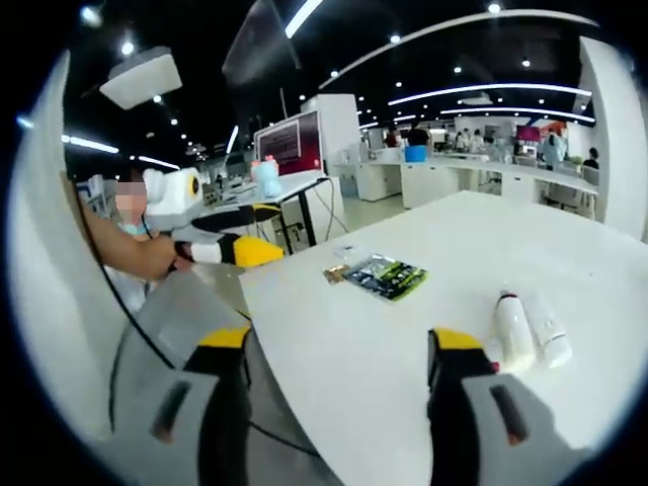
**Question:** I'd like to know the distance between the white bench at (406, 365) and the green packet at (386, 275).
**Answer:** 21.1 centimetres

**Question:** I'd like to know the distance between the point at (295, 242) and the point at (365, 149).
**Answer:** 265.1 centimetres

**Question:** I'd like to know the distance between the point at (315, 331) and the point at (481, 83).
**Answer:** 547.6 centimetres

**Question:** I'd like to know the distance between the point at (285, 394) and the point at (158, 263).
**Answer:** 22.5 centimetres

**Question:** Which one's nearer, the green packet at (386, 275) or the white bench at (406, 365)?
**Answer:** The white bench

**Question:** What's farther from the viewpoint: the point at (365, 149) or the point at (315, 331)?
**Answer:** The point at (365, 149)

